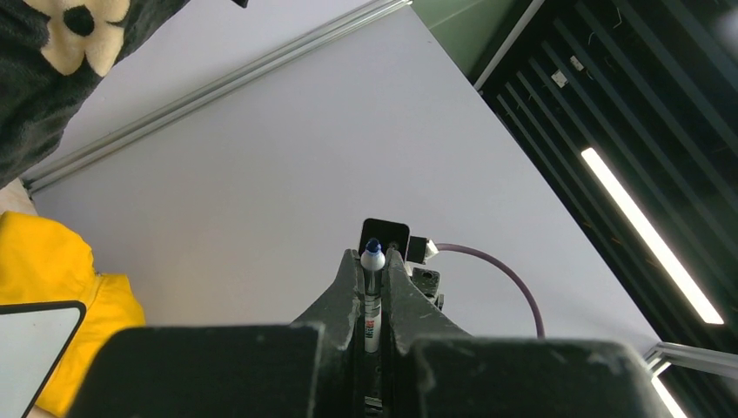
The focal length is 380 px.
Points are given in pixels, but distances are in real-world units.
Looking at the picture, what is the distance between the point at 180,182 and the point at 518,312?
78.6cm

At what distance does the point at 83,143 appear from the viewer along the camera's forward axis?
0.764m

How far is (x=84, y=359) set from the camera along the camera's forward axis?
53.1 centimetres

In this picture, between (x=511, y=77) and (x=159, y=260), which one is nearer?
(x=159, y=260)

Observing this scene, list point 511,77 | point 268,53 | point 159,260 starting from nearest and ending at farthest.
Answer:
1. point 159,260
2. point 268,53
3. point 511,77

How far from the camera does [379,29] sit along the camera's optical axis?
0.941 meters

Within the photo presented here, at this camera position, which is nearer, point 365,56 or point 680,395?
point 365,56

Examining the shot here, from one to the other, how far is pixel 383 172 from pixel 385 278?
2.475 ft

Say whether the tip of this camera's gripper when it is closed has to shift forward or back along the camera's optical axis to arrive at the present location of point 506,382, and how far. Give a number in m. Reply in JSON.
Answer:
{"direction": "back", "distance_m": 0.118}

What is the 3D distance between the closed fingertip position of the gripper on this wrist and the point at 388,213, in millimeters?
690

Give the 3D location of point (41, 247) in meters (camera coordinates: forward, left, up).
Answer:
(0.557, 0.501, -0.058)

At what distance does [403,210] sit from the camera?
84.4 cm

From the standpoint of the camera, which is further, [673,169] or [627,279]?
[627,279]

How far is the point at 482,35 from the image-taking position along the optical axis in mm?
2186

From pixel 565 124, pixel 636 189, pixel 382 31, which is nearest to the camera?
pixel 382 31

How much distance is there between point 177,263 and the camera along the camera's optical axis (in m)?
0.770

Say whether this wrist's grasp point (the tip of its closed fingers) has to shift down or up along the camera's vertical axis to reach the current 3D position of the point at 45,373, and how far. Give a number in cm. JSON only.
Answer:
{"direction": "down", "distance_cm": 12.3}

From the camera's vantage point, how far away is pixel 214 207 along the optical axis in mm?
803

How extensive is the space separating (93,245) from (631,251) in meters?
3.001

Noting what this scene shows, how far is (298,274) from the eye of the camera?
789 millimetres

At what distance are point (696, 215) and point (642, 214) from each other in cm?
26.5

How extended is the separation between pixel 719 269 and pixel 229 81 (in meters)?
2.680

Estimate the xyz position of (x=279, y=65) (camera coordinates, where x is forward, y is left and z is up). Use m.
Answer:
(0.889, 0.226, 0.340)

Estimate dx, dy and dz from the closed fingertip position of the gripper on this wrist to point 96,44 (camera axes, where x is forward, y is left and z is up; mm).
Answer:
(169, 239, 160)

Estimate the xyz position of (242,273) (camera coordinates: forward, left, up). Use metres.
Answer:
(0.778, 0.276, -0.134)

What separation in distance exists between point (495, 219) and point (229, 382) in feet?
2.883

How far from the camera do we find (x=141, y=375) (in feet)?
0.105
